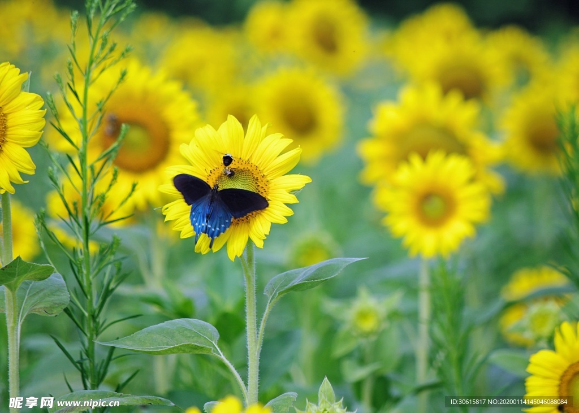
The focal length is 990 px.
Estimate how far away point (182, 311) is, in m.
1.175
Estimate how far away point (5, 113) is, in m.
0.892
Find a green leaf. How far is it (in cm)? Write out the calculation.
Location: (172, 338)
Edges: (98, 342), (218, 335)
Size in pixels = sqrt((218 - 98)^2 + (342 - 335)^2) = 120 px
Actual size ≈ 10.5 cm
Distance from the camera = focal length * actual size / size in pixels = 990 * 10.5 / 120 = 86.6 cm
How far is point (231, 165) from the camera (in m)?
0.926
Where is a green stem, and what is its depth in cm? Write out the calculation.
Location: (251, 323)
Edges: (249, 242), (254, 403)
Size in pixels = sqrt((254 - 249)^2 + (403 - 242)^2) = 161 px
Actual size ≈ 14.5 cm
Distance from the camera = focal length * actual size / size in pixels = 990 * 14.5 / 161 = 89.2 cm
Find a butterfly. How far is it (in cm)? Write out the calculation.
Location: (216, 205)
Edges: (175, 187), (266, 208)
Size in pixels = sqrt((266 - 175)^2 + (208 - 187)^2) = 93 px
Actual size ≈ 8.2 cm
Distance from the camera = focal length * actual size / size in pixels = 990 * 8.2 / 93 = 87.3 cm
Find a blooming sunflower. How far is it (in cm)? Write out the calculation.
Location: (247, 175)
Edges: (181, 237), (281, 135)
Size in pixels = sqrt((281 - 181)^2 + (237 - 135)^2) = 143 px
Actual size ≈ 13.1 cm
Distance from the camera = focal length * actual size / size in pixels = 990 * 13.1 / 143 = 90.7 cm
